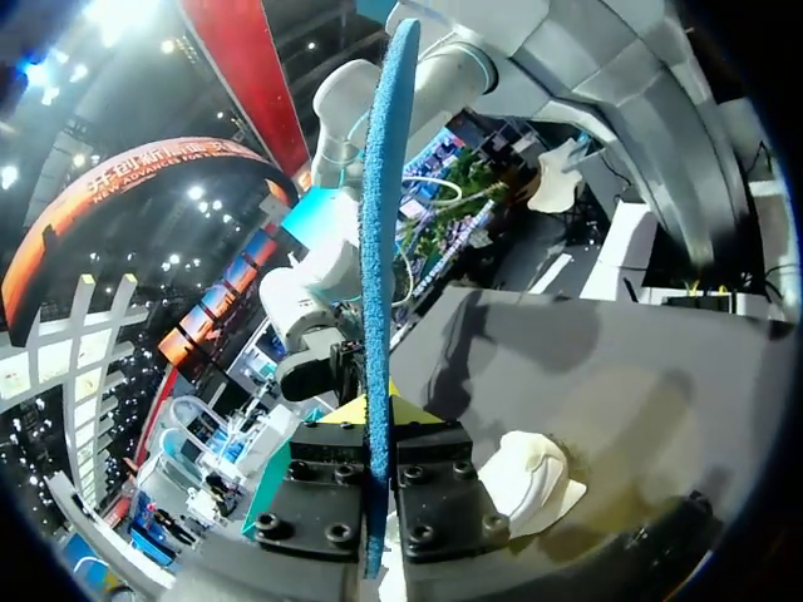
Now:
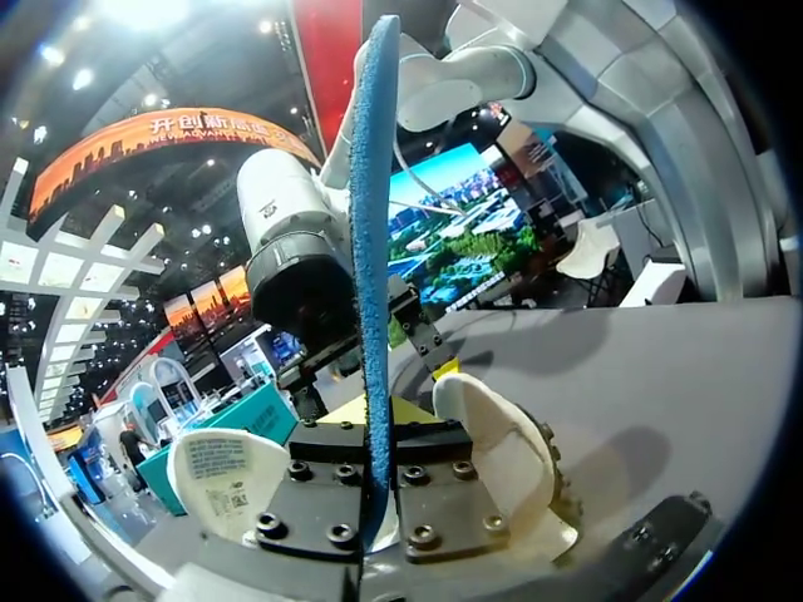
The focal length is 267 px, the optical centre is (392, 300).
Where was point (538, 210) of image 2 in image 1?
[492, 143]
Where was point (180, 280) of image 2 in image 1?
[165, 316]
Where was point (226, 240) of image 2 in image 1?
[196, 262]
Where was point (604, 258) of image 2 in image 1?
[573, 193]
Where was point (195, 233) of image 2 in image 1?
[165, 267]
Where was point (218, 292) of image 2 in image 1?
[205, 313]
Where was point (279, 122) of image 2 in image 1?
[209, 133]
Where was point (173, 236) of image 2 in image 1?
[145, 278]
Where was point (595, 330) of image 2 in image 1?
[588, 326]
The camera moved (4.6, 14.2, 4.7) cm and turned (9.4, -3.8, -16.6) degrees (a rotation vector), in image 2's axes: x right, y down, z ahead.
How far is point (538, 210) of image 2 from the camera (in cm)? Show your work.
Match in image 1: (492, 143)
Lens distortion: too large to triangulate
Estimated depth ≈ 394.1 cm
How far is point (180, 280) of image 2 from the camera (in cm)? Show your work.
Match in image 1: (165, 316)
Lens distortion: too large to triangulate
Estimated depth ≈ 525.6 cm
